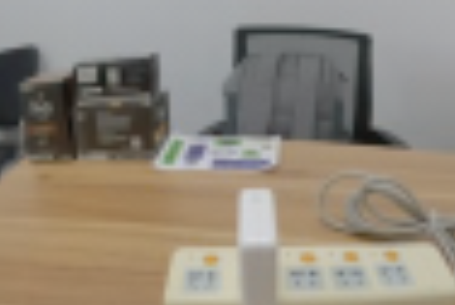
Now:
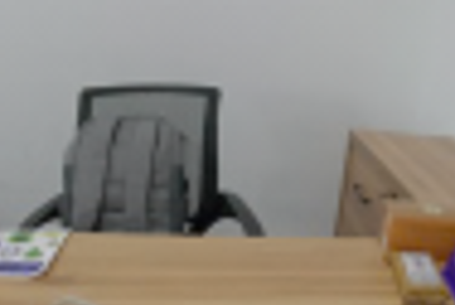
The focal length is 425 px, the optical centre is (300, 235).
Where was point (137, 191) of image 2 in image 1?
[306, 119]
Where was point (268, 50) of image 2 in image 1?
[396, 5]
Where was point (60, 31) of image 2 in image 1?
out of view
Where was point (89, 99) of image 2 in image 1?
[244, 37]
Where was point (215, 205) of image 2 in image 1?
[366, 140]
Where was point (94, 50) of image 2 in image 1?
out of view
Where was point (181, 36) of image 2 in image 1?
out of view
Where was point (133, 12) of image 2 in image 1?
out of view
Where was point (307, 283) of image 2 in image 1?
out of view
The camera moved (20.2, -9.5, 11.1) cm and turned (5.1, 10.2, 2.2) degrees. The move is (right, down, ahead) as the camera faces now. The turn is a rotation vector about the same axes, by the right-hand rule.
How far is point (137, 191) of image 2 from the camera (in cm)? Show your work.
Same point in image 1: (306, 119)
Lens distortion: too large to triangulate
Depth ~ 96.6 cm
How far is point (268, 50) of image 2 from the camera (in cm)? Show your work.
Same point in image 1: (396, 5)
Lens distortion: too large to triangulate
Depth ~ 156.0 cm
